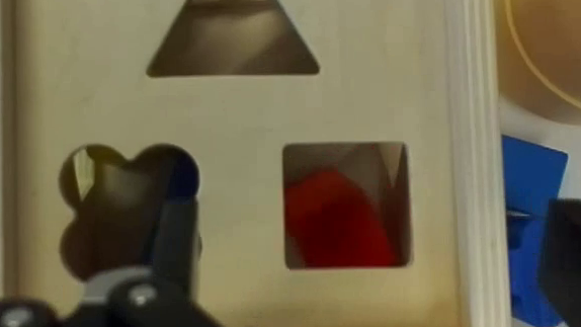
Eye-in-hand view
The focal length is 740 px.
Input: Under 9.8 cm from the camera, the toy box at column 83, row 6? Answer yes or no.
Output: No
Input: Under 50 cm from the camera, point column 485, row 81? Answer yes or no.
Output: Yes
Input: Under 50 cm from the camera, the orange block at column 338, row 222? Answer yes or no.
Output: Yes
Input: Under 4.9 cm from the camera, point column 166, row 316? Answer yes or no.
Output: No
